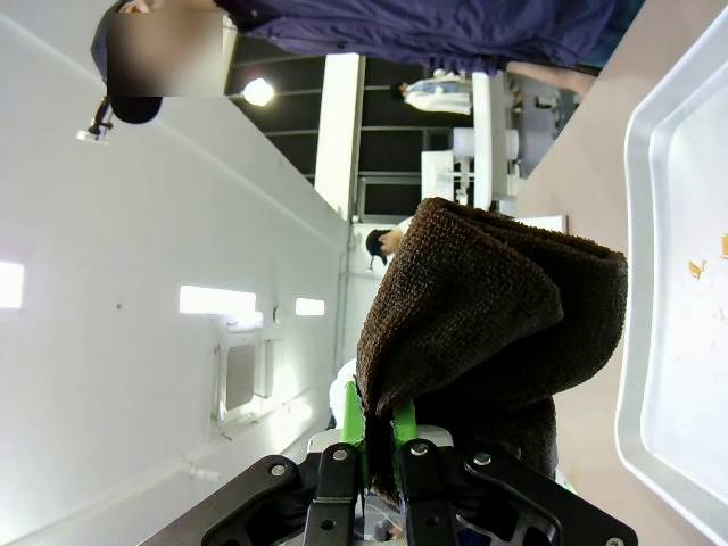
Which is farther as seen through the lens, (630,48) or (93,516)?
(93,516)

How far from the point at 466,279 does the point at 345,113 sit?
6.824 m

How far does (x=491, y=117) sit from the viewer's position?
1960 mm

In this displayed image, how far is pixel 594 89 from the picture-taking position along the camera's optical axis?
0.497 meters

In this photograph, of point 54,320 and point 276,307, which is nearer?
point 54,320

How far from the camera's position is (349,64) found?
644.0cm

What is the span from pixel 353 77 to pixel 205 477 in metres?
6.207

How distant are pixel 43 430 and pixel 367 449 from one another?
1895 mm

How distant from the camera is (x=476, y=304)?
10.9 centimetres

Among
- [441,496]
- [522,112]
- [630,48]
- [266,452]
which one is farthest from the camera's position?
[522,112]

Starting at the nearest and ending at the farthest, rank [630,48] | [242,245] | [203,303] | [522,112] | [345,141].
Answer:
[630,48], [203,303], [242,245], [522,112], [345,141]

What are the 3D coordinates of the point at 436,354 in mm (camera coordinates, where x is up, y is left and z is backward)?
(-21, -20, -115)

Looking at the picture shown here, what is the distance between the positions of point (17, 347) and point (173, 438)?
1.281 m

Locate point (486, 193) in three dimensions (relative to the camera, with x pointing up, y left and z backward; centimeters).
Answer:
(42.7, -59.9, -195.6)

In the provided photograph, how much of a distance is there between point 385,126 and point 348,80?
39.86 inches

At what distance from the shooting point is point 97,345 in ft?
5.564

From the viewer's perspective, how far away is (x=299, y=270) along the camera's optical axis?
4503 millimetres

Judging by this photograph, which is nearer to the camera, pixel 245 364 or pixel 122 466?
pixel 122 466

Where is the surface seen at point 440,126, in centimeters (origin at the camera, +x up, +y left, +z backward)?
(258.0, -128.4, -658.1)

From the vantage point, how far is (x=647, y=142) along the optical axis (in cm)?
35.0

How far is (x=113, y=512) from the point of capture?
5.373ft

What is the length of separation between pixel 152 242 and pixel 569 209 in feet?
6.990

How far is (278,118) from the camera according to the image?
6.393 metres
